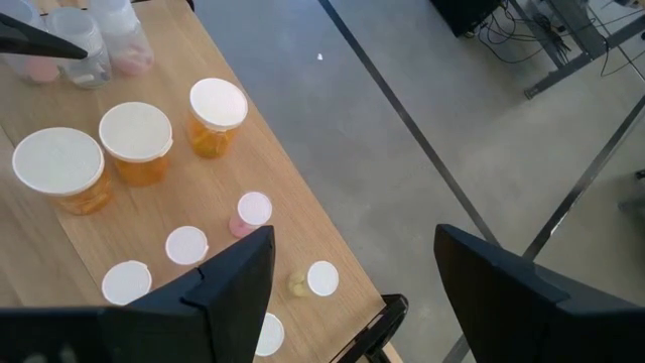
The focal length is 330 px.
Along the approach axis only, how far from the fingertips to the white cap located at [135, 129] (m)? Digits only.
0.131
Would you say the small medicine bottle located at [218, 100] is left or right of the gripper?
left
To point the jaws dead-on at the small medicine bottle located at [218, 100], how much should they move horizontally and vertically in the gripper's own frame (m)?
left 0.101; up 0.026
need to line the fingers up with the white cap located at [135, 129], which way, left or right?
left
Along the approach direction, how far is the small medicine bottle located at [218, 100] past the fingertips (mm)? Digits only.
174
